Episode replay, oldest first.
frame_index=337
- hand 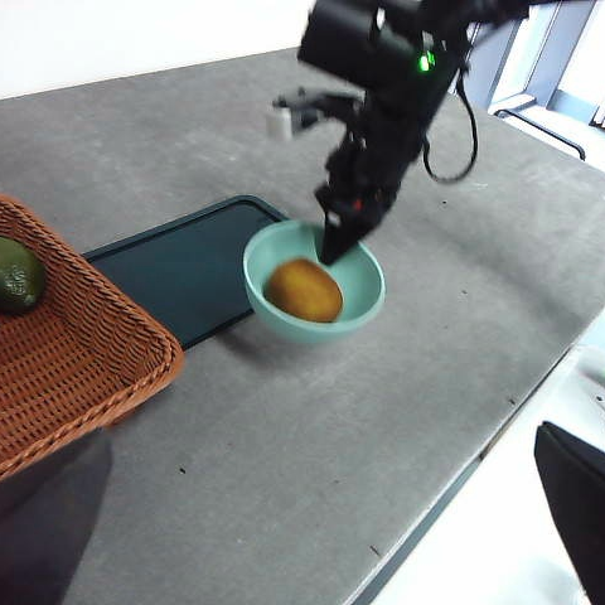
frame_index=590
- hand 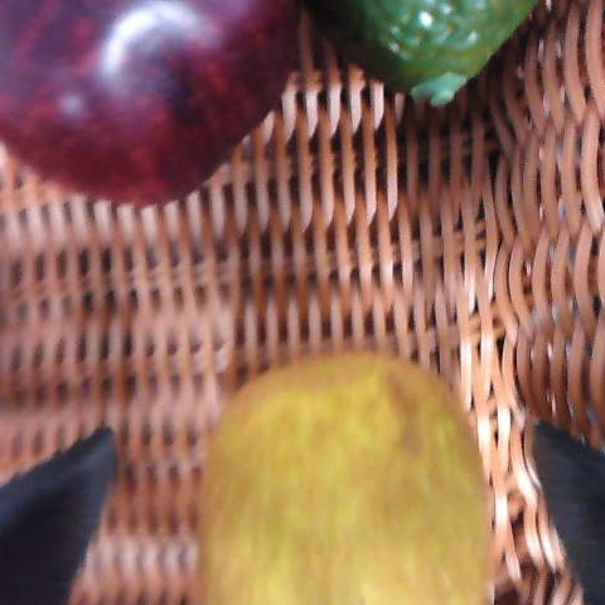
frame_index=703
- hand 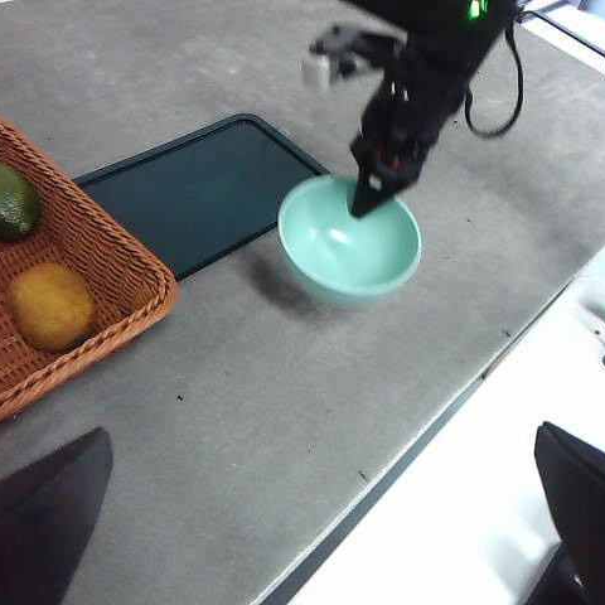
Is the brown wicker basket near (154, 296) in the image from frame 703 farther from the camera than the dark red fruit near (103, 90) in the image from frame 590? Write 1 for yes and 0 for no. 1
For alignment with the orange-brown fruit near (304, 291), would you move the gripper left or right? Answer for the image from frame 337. Left.
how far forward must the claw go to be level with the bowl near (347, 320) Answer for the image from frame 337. 14.7 in.
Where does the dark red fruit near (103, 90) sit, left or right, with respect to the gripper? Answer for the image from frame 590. Left.
